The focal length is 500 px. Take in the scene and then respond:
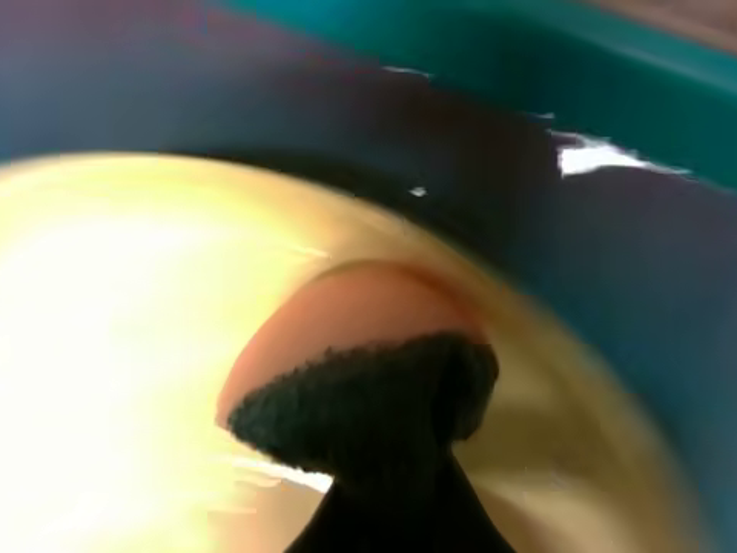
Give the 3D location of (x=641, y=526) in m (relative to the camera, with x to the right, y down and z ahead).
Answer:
(0.056, 0.052, 0.099)

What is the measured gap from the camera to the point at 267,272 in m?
0.101

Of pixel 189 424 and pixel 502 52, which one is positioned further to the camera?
pixel 189 424

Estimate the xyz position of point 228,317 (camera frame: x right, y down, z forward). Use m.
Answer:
(-0.029, 0.008, 0.105)

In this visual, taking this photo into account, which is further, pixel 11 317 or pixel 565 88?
pixel 11 317

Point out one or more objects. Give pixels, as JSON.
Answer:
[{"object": "clamped sponge", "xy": [366, 390]}]

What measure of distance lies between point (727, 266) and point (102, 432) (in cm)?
13.6

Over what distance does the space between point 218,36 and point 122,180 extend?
0.034m

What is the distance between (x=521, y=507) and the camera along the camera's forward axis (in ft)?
0.335

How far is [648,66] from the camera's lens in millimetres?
81

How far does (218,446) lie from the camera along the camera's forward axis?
113mm

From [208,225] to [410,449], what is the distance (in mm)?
58

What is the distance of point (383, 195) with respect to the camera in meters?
0.096

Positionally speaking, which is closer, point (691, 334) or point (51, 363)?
point (691, 334)

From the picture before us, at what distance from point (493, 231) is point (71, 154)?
8.9 cm

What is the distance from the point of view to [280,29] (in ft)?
0.306

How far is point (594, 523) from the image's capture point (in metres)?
0.101

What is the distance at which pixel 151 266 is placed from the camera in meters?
0.105
